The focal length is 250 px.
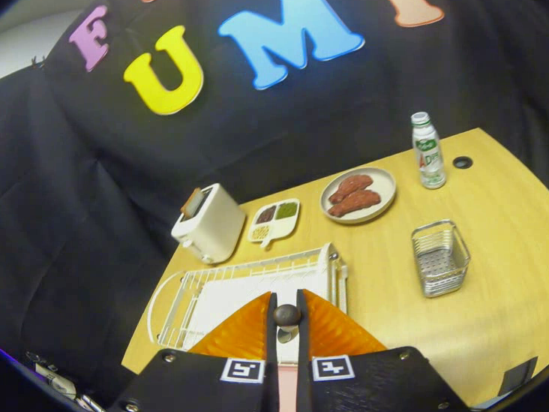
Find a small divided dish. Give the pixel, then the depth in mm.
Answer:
(274, 221), 705 mm

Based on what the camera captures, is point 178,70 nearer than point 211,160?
Yes

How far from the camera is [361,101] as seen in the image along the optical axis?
61.4 centimetres

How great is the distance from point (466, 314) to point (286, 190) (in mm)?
708

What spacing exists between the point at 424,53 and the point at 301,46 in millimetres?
353

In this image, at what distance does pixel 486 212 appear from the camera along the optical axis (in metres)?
0.349

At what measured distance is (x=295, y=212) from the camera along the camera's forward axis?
685 millimetres

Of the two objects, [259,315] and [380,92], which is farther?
[380,92]

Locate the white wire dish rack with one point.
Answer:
[192,293]

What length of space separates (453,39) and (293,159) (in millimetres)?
694

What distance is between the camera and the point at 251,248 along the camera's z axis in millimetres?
680

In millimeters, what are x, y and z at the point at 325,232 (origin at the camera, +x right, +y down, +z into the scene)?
(122, 73, 582)

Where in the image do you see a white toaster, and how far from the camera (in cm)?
(208, 223), 64.9 cm

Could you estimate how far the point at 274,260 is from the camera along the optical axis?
0.483 meters

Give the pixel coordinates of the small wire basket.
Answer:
(439, 258)

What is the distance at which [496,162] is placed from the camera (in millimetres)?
415

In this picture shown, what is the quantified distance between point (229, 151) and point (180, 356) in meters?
0.788

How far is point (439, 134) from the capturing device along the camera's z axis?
61.2 centimetres

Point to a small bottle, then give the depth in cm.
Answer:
(427, 151), 43.1 cm

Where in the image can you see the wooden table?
(515, 293)

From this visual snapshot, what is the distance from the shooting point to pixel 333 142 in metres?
0.721

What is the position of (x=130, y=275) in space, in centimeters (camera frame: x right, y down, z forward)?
(-65.6, 36.7, 94.1)

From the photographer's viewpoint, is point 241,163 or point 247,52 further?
point 241,163
